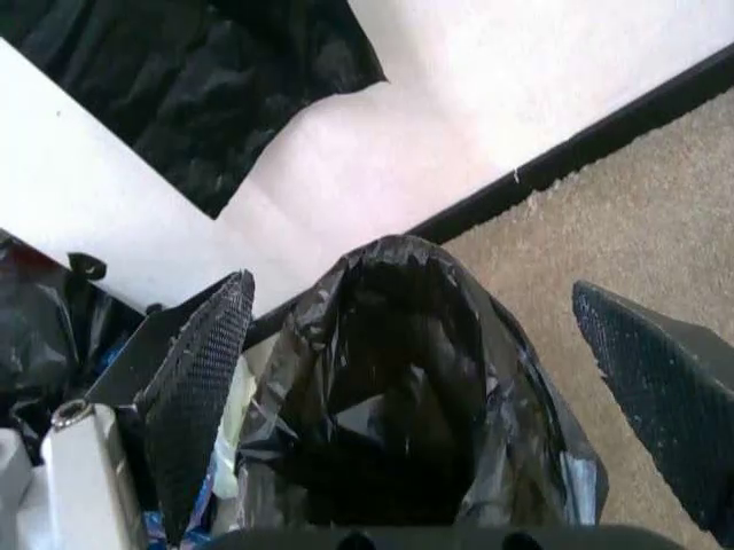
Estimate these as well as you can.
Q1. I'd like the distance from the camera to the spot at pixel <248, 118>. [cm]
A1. In this image, the depth of the spot at pixel <248, 118> is roughly 47.7 cm.

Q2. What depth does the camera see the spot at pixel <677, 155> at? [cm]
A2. The camera depth at the spot at pixel <677, 155> is 47.9 cm.

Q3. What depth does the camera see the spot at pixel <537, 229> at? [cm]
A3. The spot at pixel <537, 229> lies at roughly 56.3 cm from the camera.

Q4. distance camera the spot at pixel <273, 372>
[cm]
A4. The spot at pixel <273, 372> lies at roughly 35.5 cm from the camera.

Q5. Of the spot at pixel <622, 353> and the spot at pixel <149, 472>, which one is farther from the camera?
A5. Of the spot at pixel <149, 472> and the spot at pixel <622, 353>, the more remote from the camera is the spot at pixel <622, 353>.

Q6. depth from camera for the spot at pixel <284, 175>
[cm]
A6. Measured from the camera, the spot at pixel <284, 175> is 57.7 cm away.

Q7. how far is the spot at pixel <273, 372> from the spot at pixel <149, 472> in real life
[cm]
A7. The straight-line distance between the spot at pixel <149, 472> and the spot at pixel <273, 372> is 29.4 cm.

